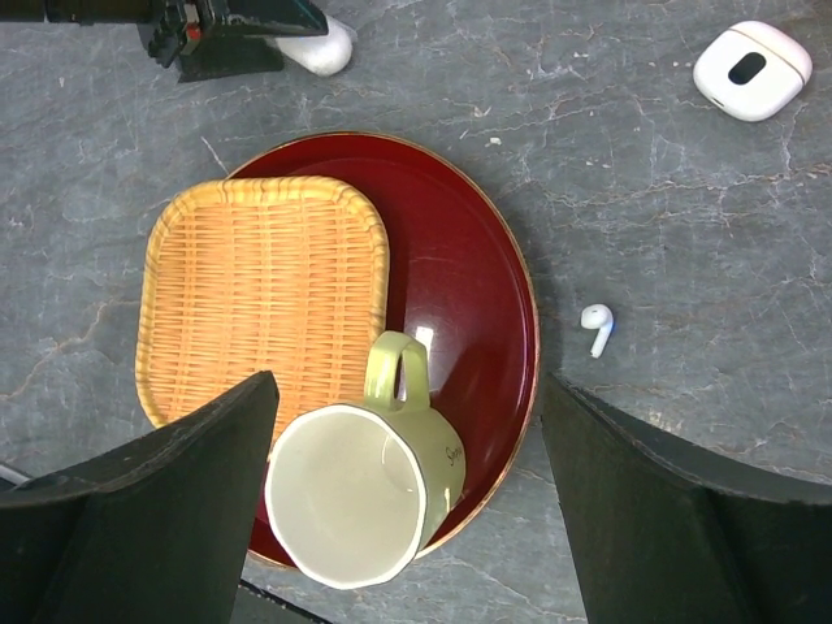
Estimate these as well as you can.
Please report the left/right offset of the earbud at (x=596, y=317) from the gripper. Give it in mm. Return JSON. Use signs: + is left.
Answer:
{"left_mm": -111}
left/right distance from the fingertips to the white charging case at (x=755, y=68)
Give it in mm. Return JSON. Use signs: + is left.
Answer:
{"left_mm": -190}
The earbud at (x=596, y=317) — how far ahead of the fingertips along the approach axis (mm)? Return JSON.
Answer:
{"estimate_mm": 112}
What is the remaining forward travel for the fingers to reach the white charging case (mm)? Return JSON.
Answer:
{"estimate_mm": 197}
